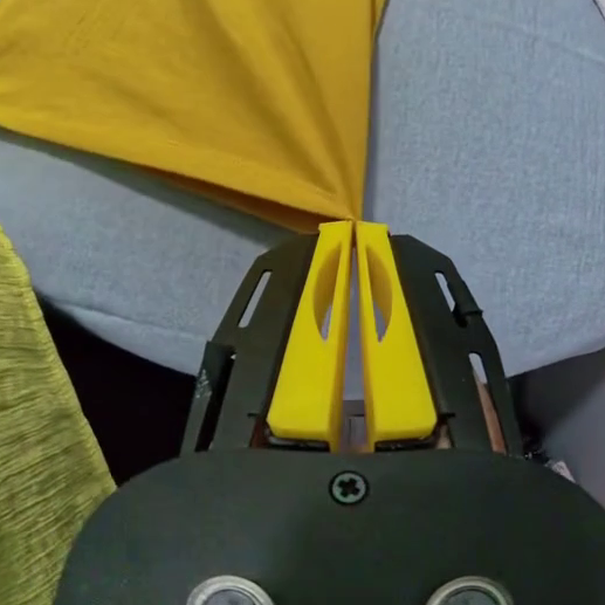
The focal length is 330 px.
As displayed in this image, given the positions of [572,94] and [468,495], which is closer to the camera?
[468,495]

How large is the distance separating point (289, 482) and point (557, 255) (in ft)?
0.859

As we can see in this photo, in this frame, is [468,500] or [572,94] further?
[572,94]

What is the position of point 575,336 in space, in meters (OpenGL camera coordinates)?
(0.224, -0.039, -0.211)

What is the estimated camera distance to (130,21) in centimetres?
21.6

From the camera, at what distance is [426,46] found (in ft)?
0.642

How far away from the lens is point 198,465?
0.057 m

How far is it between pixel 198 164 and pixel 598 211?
335 millimetres

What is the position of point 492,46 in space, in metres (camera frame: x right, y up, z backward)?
(0.158, 0.215, -0.187)

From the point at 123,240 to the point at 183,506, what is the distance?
242 mm

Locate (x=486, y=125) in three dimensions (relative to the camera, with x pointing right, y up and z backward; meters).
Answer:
(0.141, 0.134, -0.199)

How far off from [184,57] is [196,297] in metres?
0.198

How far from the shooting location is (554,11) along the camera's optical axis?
0.169 meters

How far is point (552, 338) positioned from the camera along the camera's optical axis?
213 millimetres

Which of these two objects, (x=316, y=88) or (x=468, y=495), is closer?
(x=468, y=495)

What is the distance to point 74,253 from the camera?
9.88 inches

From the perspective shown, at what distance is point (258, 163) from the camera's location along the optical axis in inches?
8.66

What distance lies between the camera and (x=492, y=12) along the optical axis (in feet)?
0.594

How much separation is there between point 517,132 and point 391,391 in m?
0.249

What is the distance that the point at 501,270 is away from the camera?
21.1 centimetres

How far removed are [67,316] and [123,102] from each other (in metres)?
0.193
